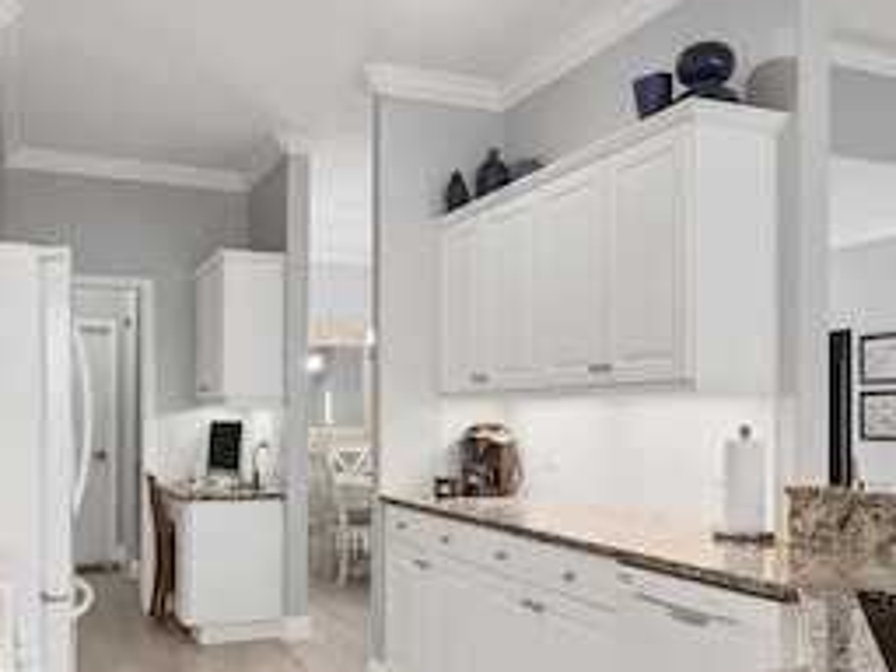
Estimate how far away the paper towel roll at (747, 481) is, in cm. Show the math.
Endpoints: (745, 423), (745, 538)
True size ≈ 35.8 cm
Size in pixels = 538 − 423 = 115 px
Focal length ≈ 920 px
Distance from the camera = focal length × true size ÷ size in pixels = 920 × 35.8 ÷ 115 = 286.4 cm
